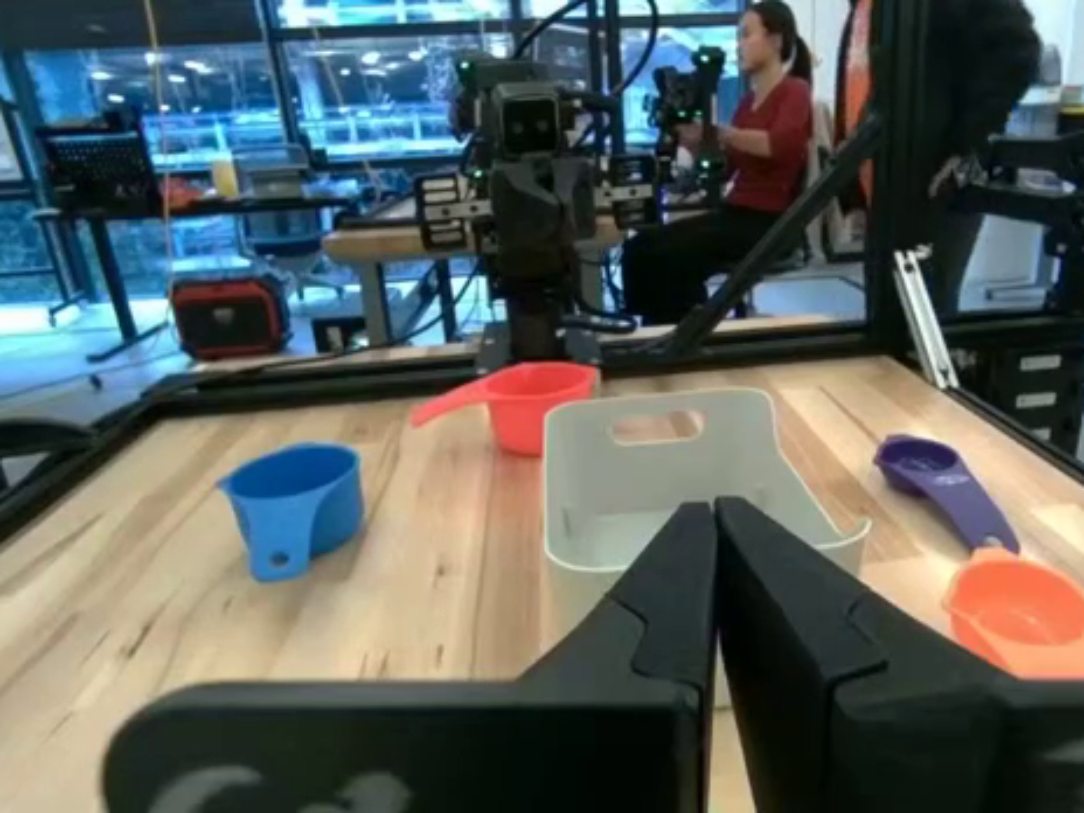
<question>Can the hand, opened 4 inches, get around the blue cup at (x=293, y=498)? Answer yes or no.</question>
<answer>yes</answer>
